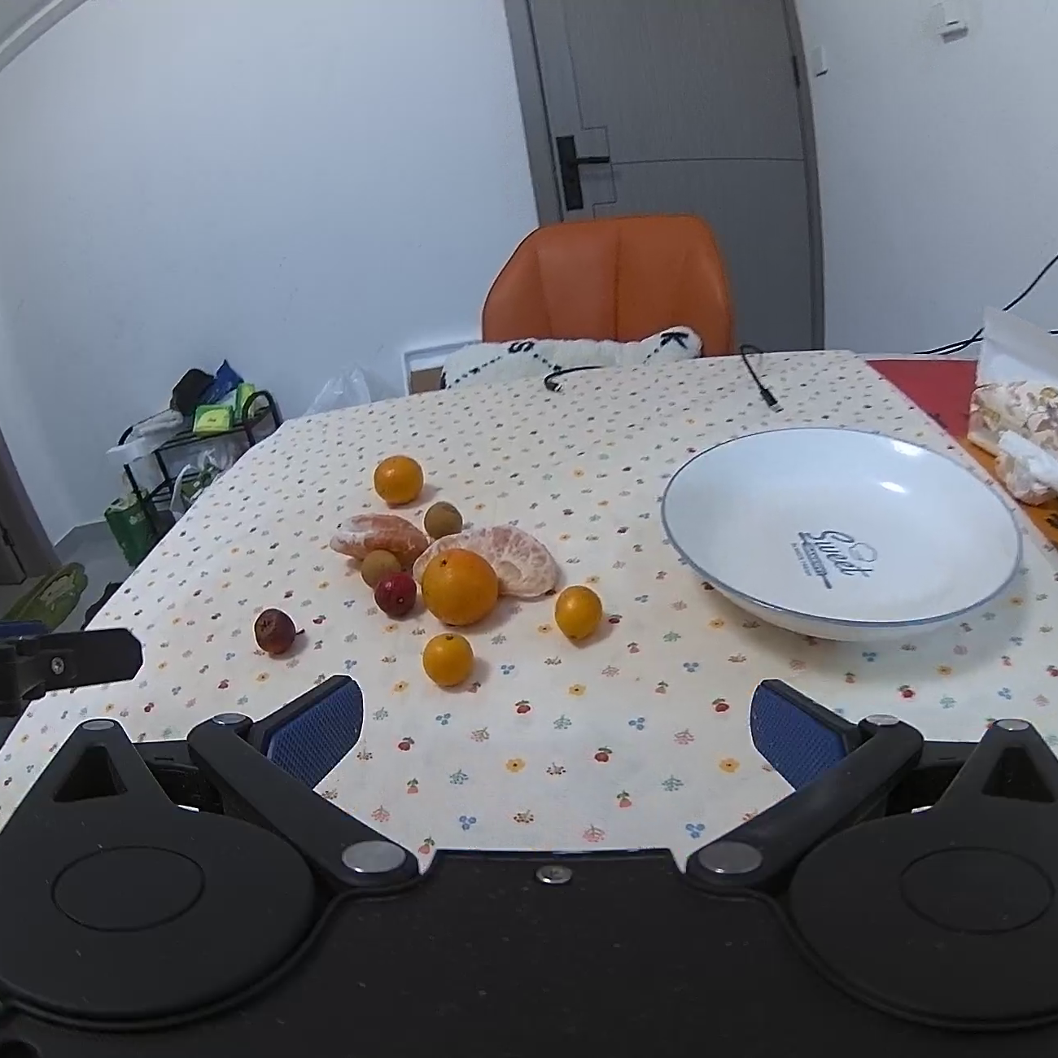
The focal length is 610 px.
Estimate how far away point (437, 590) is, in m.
0.31
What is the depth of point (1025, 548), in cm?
29.0
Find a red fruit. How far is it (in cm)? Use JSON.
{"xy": [398, 589], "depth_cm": 33.4}
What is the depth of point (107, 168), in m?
1.42
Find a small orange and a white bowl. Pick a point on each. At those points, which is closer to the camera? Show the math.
Small orange: pixel (398, 479), depth ≈ 44.7 cm
White bowl: pixel (837, 534), depth ≈ 33.8 cm
Comparison: 33.8 < 44.7
Closer: white bowl
